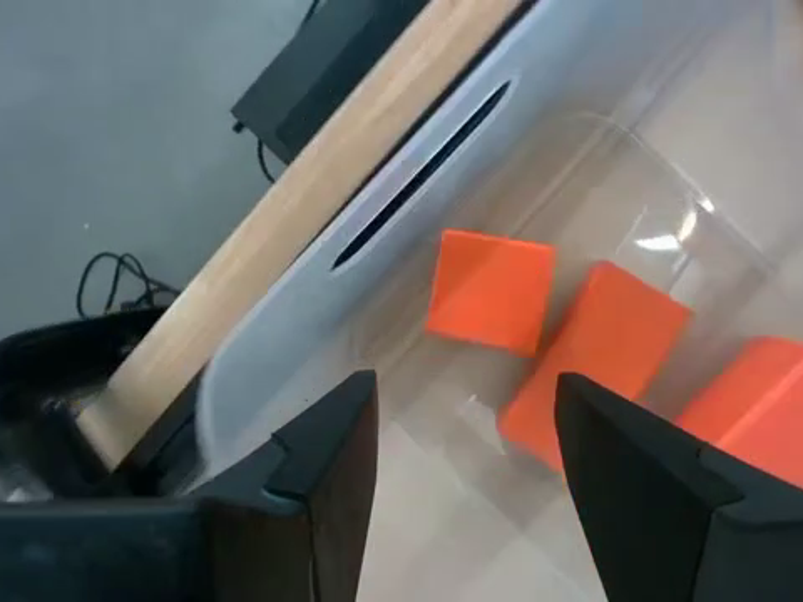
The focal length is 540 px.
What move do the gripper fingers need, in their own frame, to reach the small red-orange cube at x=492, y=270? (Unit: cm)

0.6 to the right, then 1.5 up, then 4.3 forward

